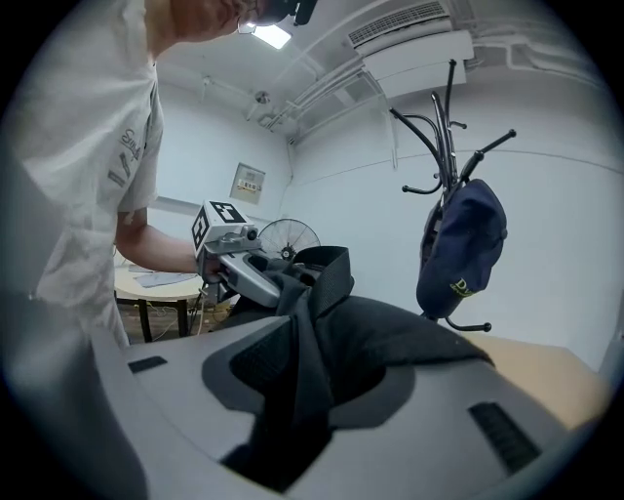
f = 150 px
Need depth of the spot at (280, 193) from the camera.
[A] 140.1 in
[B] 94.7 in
[B]
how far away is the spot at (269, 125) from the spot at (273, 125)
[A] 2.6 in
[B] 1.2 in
[A]
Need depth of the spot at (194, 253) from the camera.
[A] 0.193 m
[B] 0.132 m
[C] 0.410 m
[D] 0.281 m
[A]
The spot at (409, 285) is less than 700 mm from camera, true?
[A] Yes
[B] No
[B]
